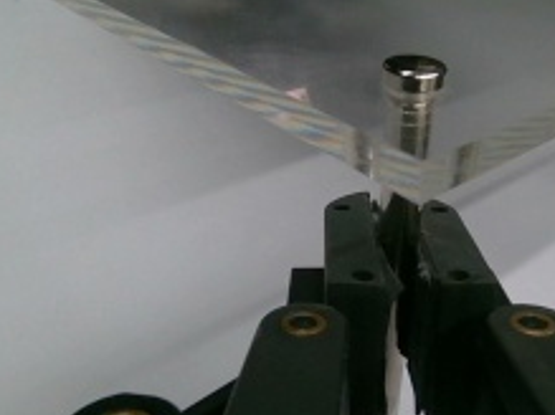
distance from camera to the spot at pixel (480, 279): 7.5 cm.
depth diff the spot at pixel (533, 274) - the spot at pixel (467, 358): 14.0 cm.
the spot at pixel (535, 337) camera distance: 6.4 cm.
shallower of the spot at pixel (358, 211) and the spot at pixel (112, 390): The spot at pixel (358, 211).
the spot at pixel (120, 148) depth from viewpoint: 21.9 cm.
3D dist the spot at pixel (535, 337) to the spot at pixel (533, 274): 16.8 cm.
